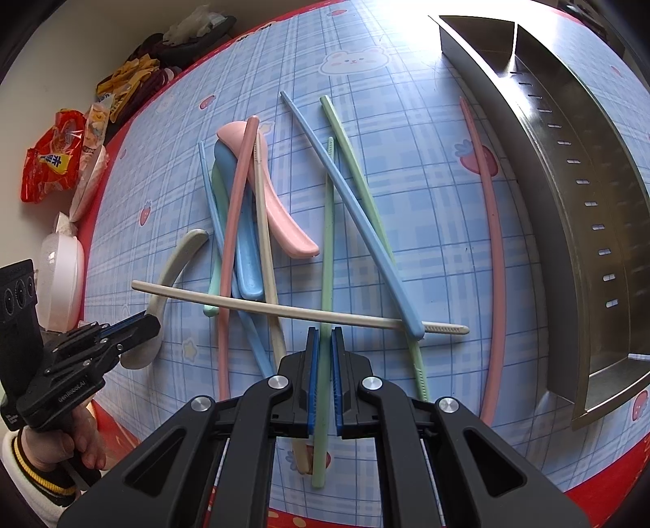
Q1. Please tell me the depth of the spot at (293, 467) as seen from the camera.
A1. 5 in

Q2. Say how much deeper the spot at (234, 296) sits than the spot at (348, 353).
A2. 2 in

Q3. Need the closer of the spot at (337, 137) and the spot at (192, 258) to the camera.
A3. the spot at (337, 137)

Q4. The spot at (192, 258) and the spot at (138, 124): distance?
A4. 18 in

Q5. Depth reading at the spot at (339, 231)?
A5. 6 in

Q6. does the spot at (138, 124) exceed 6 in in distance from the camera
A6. yep

